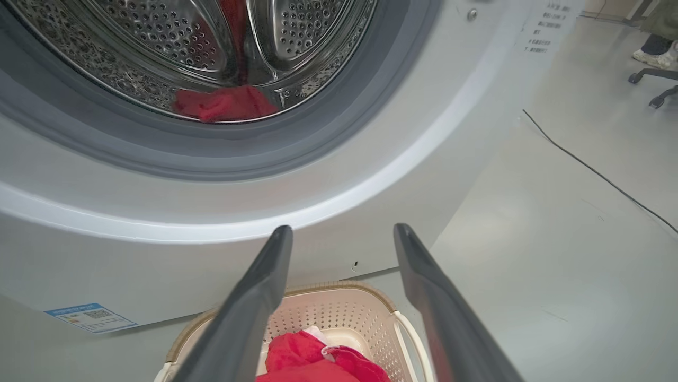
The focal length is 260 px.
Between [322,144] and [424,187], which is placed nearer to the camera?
[322,144]

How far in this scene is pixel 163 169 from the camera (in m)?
0.21

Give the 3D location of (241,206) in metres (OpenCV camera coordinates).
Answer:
(-0.104, 0.001, 0.271)

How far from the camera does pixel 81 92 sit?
0.615 feet

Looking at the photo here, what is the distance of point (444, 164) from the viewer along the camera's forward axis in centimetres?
28.5

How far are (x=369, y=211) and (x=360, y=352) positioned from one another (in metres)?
0.25

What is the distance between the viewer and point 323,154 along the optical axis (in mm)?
250

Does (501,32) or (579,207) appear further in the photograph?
(579,207)

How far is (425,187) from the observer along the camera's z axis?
0.31 m

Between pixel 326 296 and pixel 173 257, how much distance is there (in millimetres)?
194

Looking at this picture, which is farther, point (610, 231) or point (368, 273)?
point (610, 231)

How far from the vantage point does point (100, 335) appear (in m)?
0.40

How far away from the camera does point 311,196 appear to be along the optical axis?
28.8 cm

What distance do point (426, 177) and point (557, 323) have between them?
0.45 metres

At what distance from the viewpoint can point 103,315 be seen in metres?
0.32

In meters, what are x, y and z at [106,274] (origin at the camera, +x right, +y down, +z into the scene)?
(-0.248, 0.072, 0.264)

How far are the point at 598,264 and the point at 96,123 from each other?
91.0 centimetres

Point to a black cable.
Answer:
(597, 173)
